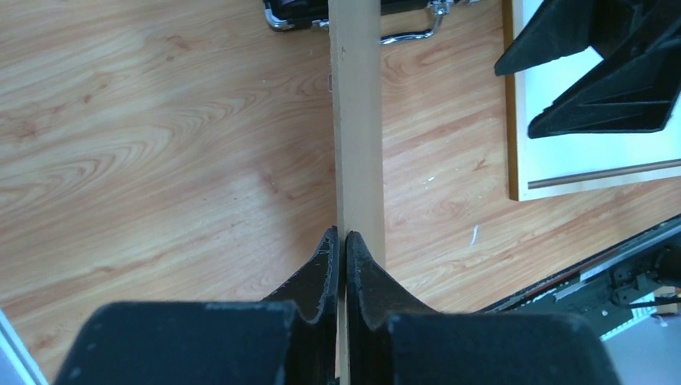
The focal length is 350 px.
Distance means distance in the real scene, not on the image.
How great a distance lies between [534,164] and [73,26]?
0.577 m

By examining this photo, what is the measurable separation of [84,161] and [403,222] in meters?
0.381

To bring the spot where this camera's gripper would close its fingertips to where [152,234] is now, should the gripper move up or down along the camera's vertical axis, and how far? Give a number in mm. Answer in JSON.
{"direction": "down", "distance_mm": 28}

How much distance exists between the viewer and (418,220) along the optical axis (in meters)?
0.468

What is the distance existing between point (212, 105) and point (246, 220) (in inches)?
5.52

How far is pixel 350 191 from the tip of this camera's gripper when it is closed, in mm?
21

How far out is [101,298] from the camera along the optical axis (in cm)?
40.0

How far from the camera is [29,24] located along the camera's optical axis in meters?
0.349

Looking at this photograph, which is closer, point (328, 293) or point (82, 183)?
point (328, 293)

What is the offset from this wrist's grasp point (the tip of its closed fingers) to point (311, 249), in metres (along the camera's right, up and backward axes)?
(-0.044, -0.051, -0.294)

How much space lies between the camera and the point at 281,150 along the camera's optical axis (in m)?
0.419

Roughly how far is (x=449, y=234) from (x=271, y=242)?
241mm

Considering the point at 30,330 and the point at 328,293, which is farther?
the point at 30,330

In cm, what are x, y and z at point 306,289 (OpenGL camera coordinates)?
(-1.0, -2.3, -8.3)

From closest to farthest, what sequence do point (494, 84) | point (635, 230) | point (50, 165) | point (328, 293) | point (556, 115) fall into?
point (328, 293)
point (556, 115)
point (50, 165)
point (494, 84)
point (635, 230)

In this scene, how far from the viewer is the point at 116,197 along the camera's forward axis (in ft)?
1.275

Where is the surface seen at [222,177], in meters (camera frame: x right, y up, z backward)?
(-0.146, 0.021, -0.409)

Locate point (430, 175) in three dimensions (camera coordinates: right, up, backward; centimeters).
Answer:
(11.1, 2.7, -46.2)

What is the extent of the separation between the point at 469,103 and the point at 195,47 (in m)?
0.343

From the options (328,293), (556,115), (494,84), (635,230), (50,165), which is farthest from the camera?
(635,230)

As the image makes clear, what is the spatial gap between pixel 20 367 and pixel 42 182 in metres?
0.216

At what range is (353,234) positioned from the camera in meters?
0.134

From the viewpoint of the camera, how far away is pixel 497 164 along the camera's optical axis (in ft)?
1.576

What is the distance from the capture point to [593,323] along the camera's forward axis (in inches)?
21.64

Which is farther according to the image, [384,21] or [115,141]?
[384,21]

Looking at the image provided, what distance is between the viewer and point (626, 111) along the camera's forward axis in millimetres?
234

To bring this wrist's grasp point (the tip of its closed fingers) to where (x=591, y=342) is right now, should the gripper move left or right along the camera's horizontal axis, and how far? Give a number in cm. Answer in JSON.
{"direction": "right", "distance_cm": 2.4}
